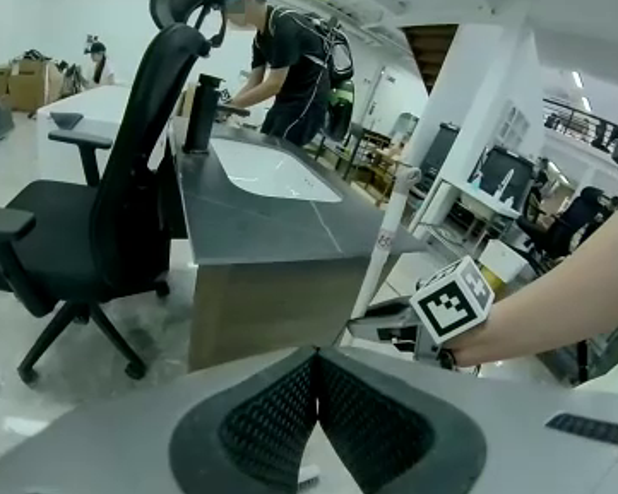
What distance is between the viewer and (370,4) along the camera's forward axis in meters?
2.959

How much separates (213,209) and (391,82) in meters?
5.371

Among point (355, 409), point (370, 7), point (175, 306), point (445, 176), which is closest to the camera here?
point (355, 409)

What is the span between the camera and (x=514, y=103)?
2.608 meters

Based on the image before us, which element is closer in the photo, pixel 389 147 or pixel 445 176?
pixel 445 176

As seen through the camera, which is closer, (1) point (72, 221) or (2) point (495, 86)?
(1) point (72, 221)

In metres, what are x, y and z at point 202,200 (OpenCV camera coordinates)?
(-0.168, -0.071, 0.387)

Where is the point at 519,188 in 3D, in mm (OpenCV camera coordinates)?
(2023, -520, 2033)

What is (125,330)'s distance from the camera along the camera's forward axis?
848 millimetres

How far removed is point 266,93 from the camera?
1.077m

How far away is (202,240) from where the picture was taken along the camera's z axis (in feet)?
1.022

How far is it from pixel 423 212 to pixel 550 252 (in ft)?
4.427

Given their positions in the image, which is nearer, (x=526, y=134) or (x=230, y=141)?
(x=230, y=141)

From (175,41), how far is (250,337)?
55.2 centimetres

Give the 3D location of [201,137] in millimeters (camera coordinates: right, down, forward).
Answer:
(-246, -245, 529)

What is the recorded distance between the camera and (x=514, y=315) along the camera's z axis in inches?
9.42

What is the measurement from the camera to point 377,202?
281.0 centimetres

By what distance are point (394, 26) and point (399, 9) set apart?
316mm

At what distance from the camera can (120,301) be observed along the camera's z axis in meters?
0.930

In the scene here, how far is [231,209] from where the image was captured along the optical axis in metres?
0.398

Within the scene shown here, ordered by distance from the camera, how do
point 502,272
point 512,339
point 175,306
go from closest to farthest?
point 512,339
point 175,306
point 502,272

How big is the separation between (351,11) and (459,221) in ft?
13.309

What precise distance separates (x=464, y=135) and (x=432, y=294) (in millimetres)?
2656
